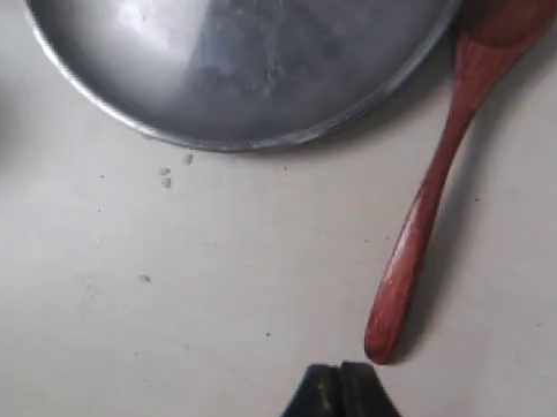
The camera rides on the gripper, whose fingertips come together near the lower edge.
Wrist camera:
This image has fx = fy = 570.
[request] is the gripper right of the wooden spoon at (498, 29)
1: Yes 2: No
[reply] 2
[request] Approach-axis distance from fingertips to the wooden spoon at (498, 29), please.
1: 12cm 2: 20cm
[reply] 1
[request] Determine, in the wrist camera frame, whether the TCP must shift up or down to point straight at the wooden spoon at (498, 29).
1: up 2: down
[reply] 1
